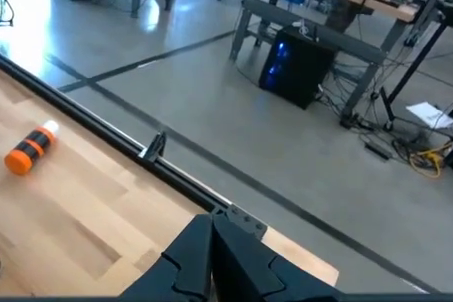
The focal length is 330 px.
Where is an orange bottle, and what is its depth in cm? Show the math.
Pixel: (20, 159)
Endpoints: (25, 138), (42, 155)
Apparent span = sqrt((42 - 25)**2 + (155 - 138)**2) = 24 px
Actual span ~ 3.4 cm
Depth = focal length * actual span / apparent span = 330 * 3.4 / 24 = 46.8 cm
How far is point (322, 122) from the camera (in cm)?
263.6
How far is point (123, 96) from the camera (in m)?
2.31
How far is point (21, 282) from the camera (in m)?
0.35
